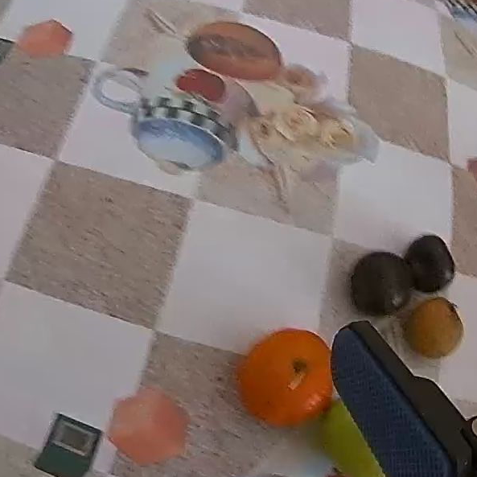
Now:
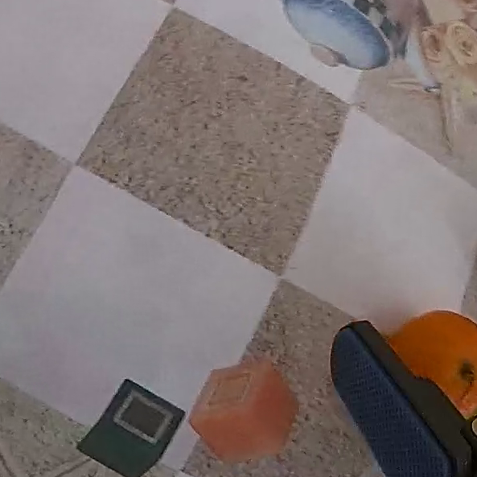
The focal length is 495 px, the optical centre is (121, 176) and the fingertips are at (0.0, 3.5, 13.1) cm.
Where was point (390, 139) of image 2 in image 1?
[230, 215]
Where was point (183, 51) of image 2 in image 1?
[65, 190]
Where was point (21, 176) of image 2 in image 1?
out of view
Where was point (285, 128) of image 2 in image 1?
[144, 228]
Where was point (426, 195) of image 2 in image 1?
[269, 247]
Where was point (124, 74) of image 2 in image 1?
[27, 215]
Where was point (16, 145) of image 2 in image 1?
out of view
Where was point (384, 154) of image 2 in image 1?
[227, 226]
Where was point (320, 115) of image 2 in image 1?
[170, 212]
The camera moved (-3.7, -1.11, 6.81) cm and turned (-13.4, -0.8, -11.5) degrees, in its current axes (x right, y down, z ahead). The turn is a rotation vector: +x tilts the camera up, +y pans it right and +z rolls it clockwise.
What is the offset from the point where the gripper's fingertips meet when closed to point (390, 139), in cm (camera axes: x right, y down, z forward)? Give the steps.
In image 1: (230, 215)
Lens distortion: too large to triangulate
Depth by eye ≈ 14.5 cm
Right of the camera ≈ 8.8 cm
Down from the camera ≈ -1.2 cm
Offset = (right, down, depth) - fingertips = (8.8, -1.2, 14.5) - (0.0, 3.5, 13.1) = (8.8, -4.7, 1.4) cm
If I closed now, would that point be between the fingertips? no
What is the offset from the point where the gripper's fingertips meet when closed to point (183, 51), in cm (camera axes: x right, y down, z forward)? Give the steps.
In image 1: (65, 190)
Lens distortion: small
Without the rotation = (65, 190) rotated by (13.4, 0.8, 11.5) degrees = (81, 62)
Shift in x = 81 - 183 = -102 px
Pixels from centre = 81 - 121 = -40 px
Depth = (focal length * move right - pixels from centre * move ahead) / shift = (495 * (-3.7) - (-40) * 6.81) / (-102) = (-1831.5 - (-272.4)) / (-102) = -1559.1 / (-102) = 15.3 cm
Right of the camera ≈ 2.0 cm
Down from the camera ≈ -4.0 cm
Offset = (right, down, depth) - fingertips = (2.0, -4.0, 15.3) - (0.0, 3.5, 13.1) = (2.0, -7.5, 2.2) cm
If I closed now, would that point be between the fingertips? no
